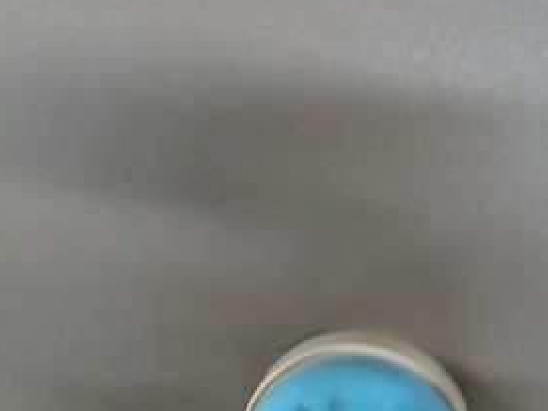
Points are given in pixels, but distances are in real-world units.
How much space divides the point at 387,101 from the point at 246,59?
0.129ft

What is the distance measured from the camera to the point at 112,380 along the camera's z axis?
0.224 metres

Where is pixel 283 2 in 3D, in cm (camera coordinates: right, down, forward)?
(0.3, -5.3, 20.2)

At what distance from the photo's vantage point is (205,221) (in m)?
0.213

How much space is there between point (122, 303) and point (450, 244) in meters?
0.094

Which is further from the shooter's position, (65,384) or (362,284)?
(65,384)

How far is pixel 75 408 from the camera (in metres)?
0.227

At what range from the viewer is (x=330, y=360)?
0.193 metres

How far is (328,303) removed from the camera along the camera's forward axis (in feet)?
0.682

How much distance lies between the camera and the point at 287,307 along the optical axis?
0.691ft

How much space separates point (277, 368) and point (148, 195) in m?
0.060

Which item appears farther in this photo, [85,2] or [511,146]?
[85,2]

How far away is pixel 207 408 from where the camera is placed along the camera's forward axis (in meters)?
0.219

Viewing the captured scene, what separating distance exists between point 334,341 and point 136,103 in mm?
85

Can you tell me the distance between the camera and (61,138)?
0.220 metres

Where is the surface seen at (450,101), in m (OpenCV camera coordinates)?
(0.046, -0.027, 0.196)

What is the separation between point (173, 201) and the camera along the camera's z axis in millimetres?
214

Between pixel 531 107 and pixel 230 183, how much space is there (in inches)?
3.24

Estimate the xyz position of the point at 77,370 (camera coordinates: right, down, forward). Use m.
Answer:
(-0.057, 0.048, 0.226)

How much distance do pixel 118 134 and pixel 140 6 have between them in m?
0.035
